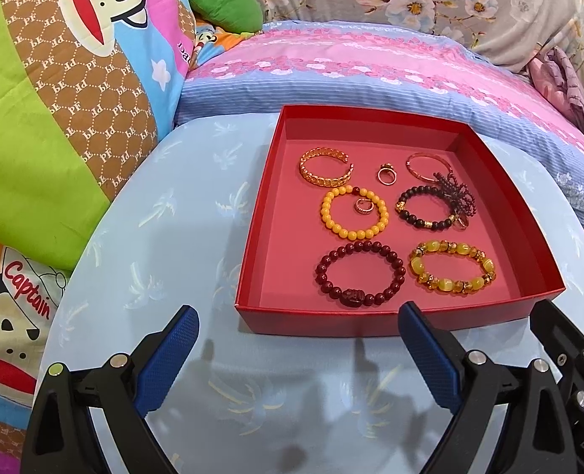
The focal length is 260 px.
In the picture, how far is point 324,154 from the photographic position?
11.13 inches

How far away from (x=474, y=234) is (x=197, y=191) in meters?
0.29

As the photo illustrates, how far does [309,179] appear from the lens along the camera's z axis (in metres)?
0.26

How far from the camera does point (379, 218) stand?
0.22m

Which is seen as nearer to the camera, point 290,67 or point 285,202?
point 285,202

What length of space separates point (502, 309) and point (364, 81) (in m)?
0.40

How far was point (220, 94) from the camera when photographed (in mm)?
392

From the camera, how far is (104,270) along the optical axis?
7.95 inches

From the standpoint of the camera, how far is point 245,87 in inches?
15.05

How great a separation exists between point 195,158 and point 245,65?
0.28m

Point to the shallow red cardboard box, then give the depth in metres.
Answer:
(384,320), 0.130 metres

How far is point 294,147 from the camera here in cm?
29.5

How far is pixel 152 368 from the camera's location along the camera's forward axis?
0.07 metres

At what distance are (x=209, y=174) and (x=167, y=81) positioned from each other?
0.23 m

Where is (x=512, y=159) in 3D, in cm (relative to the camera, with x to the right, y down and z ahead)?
(35.1, -12.1, 28.8)

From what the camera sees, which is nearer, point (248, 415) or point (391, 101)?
point (248, 415)

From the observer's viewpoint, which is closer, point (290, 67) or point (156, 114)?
point (156, 114)

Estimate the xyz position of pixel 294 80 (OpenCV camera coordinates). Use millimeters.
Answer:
(4, -256, 370)
